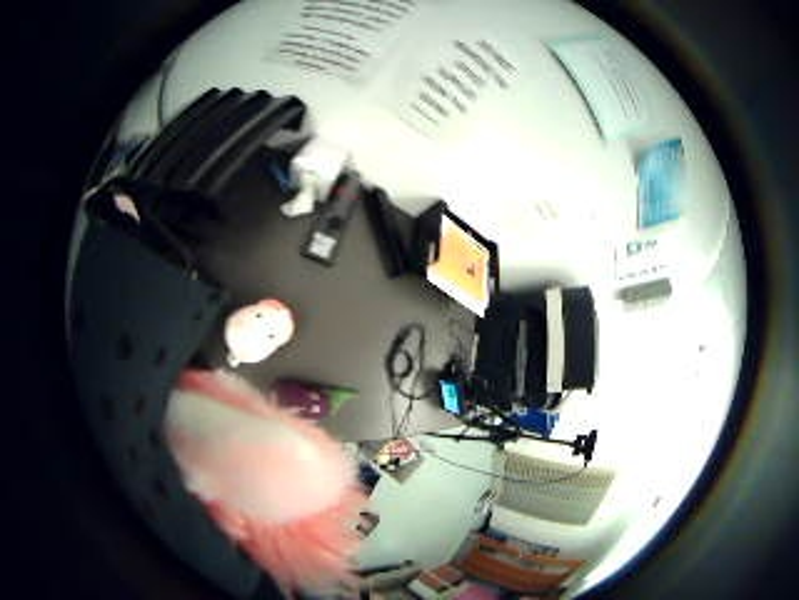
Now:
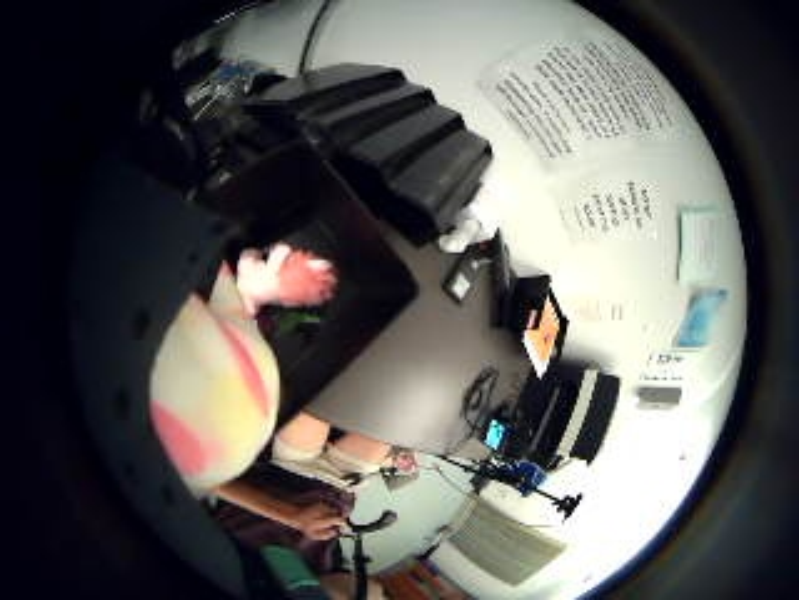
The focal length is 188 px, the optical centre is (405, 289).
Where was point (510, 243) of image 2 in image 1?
[382, 182]
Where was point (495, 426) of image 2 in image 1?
[445, 386]
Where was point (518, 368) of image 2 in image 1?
[451, 313]
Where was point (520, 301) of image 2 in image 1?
[419, 239]
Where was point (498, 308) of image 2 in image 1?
[389, 256]
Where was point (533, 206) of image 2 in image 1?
[378, 133]
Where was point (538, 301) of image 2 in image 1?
[435, 231]
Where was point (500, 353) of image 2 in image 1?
[417, 304]
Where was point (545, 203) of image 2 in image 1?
[389, 124]
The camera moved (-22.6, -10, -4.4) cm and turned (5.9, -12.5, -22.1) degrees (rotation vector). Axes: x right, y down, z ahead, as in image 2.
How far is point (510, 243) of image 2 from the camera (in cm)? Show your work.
Same point in image 1: (382, 182)
Lens distortion: too large to triangulate
Depth ≈ 67.1 cm
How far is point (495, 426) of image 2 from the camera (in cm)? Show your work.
Same point in image 1: (445, 386)
Lens distortion: too large to triangulate
Depth ≈ 56.3 cm
